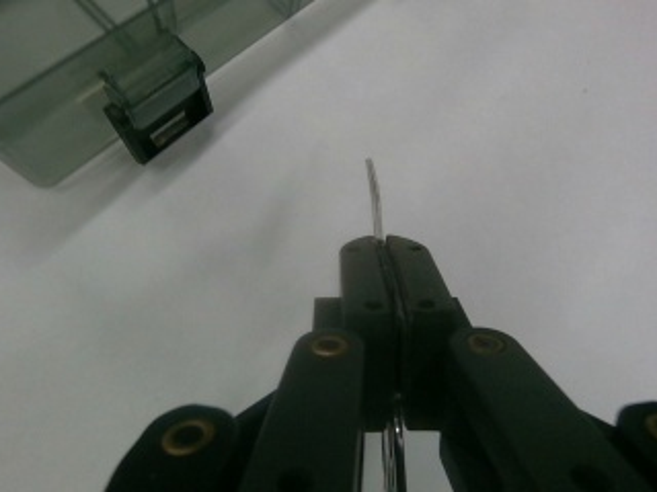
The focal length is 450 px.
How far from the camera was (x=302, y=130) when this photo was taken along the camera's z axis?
14.9 cm

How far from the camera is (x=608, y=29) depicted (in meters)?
0.19

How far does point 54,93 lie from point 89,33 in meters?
0.06

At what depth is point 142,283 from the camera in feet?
0.42

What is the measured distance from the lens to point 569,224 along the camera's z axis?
0.17 m

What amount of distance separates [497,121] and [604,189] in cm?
5.1

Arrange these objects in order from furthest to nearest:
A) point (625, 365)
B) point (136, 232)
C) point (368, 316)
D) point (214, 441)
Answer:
1. point (625, 365)
2. point (136, 232)
3. point (368, 316)
4. point (214, 441)

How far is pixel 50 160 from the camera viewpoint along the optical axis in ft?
0.37

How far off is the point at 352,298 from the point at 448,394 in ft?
0.08

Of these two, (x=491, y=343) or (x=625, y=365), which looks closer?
(x=491, y=343)

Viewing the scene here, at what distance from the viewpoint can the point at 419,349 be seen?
0.08 m

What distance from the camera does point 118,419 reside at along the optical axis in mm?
120

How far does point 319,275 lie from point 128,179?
2.53 inches

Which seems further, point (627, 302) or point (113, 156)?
point (627, 302)

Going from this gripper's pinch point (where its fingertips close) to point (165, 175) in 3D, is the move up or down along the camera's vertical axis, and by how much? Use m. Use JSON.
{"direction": "up", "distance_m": 0.029}

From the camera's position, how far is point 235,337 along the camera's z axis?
131mm

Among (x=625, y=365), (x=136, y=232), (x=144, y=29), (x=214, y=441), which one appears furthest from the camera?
(x=625, y=365)

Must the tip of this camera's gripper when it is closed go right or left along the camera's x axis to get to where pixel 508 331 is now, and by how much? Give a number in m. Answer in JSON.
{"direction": "right", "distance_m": 0.050}

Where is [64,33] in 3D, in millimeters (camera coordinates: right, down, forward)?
(-81, -65, 137)

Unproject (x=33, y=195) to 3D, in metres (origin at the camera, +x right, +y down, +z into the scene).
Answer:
(-0.083, -0.014, 0.127)

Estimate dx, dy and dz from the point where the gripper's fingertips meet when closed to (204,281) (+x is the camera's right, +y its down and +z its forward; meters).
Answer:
(-0.049, 0.003, 0.019)

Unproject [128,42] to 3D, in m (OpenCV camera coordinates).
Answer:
(-0.045, -0.046, 0.100)

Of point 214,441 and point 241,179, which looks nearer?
point 214,441

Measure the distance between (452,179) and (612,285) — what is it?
0.07 metres

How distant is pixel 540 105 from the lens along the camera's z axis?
17.5cm

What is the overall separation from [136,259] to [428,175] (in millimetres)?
99

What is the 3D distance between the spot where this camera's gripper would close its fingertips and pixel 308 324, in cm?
3.3
